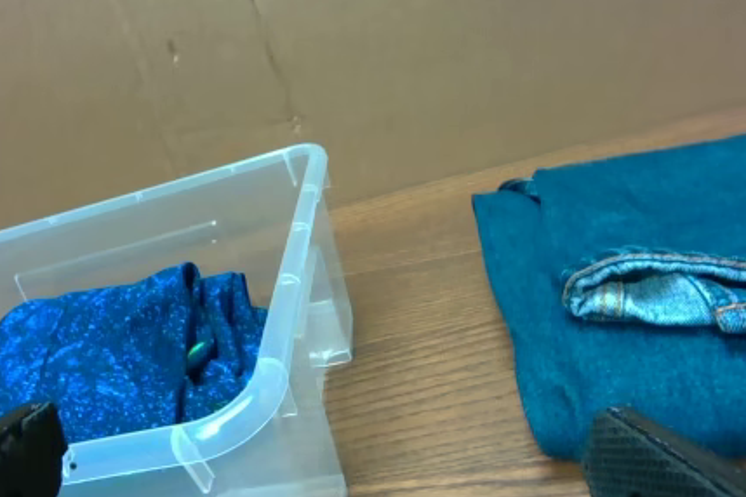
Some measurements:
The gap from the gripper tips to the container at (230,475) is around 11.7 cm.
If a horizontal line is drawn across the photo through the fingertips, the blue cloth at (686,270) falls above it.
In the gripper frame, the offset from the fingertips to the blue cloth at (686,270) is 17.7 cm right, 6.3 cm down and 17.2 cm forward.
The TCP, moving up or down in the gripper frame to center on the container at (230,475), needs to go 8.8 cm down.
